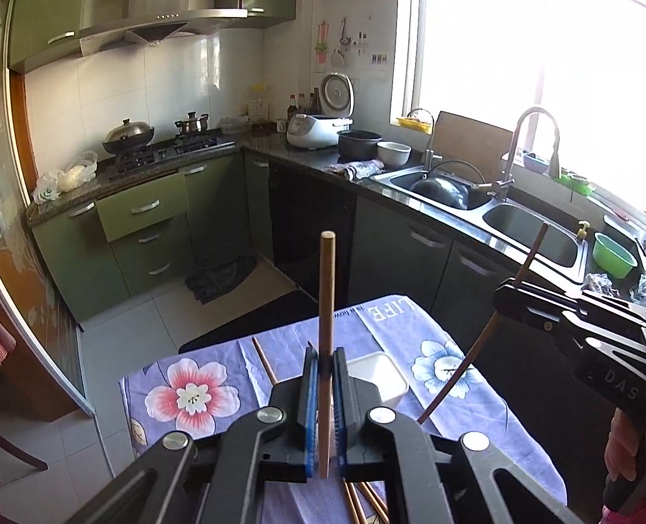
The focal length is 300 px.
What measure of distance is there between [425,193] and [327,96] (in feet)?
2.890

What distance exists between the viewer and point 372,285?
118.9 cm

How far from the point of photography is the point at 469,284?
32.26 inches

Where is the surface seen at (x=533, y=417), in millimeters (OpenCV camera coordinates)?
(701, 498, 707)

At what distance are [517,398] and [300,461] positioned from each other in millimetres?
1022

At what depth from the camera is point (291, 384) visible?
9.5cm

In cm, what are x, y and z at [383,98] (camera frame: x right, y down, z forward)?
(32.1, -88.9, 142.6)

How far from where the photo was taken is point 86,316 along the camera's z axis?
1.348 metres

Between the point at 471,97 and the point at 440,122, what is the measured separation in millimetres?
229

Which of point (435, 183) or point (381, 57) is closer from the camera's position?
point (435, 183)

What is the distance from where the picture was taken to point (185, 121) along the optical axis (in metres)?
1.505

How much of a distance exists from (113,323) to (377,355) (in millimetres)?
1754

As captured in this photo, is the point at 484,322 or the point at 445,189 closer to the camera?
the point at 484,322

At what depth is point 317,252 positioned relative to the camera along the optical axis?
4.630ft

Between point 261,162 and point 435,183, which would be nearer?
point 435,183

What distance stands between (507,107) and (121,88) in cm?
215.3

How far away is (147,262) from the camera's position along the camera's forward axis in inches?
59.36

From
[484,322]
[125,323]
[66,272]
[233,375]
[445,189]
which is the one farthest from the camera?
[125,323]

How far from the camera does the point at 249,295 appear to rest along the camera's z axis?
1.734 meters

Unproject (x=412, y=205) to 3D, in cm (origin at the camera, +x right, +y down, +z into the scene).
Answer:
(28.1, -18.1, 90.2)

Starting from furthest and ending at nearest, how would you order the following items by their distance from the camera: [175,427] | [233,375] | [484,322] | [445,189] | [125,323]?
[125,323]
[445,189]
[484,322]
[233,375]
[175,427]

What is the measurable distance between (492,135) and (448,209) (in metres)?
0.556

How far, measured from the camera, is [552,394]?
2.101ft
